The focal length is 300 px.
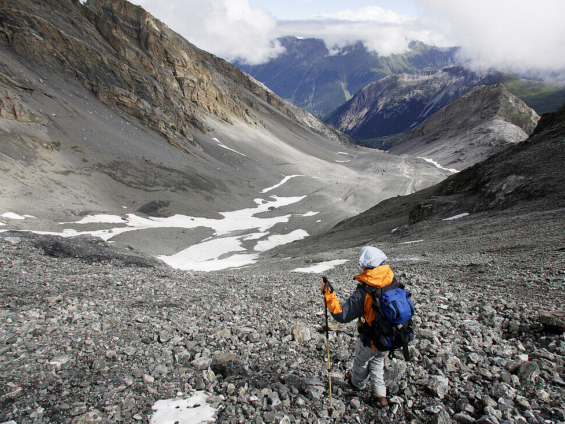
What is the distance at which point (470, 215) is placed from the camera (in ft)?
71.2

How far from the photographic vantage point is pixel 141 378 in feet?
17.0

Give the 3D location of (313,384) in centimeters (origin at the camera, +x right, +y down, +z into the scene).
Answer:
(50, 276, 480)

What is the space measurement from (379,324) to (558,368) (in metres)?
2.65

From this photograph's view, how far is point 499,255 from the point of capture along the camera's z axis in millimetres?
11376

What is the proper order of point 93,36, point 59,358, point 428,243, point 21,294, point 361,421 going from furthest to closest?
point 93,36 → point 428,243 → point 21,294 → point 59,358 → point 361,421

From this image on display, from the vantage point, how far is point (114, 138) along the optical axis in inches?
2480

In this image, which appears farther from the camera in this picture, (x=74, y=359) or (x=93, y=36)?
(x=93, y=36)

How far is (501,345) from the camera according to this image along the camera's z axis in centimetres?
511

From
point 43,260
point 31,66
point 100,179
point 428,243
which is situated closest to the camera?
point 43,260

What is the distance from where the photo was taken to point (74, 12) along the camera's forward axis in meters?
77.6

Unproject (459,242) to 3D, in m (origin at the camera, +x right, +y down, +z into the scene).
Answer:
(9.32, 1.62, 15.41)

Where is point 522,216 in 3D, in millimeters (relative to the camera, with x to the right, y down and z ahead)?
(13975, 244, 16881)

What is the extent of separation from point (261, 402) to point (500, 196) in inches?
935

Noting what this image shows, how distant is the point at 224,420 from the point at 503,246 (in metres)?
13.6

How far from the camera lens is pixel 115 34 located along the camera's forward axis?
80746 mm

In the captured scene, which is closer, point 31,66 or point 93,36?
point 31,66

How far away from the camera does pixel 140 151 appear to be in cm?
6421

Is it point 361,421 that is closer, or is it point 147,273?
point 361,421

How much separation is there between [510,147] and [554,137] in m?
5.40

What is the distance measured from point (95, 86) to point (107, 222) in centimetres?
4592

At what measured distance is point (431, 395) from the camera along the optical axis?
4303 mm

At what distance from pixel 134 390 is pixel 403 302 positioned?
14.3 ft
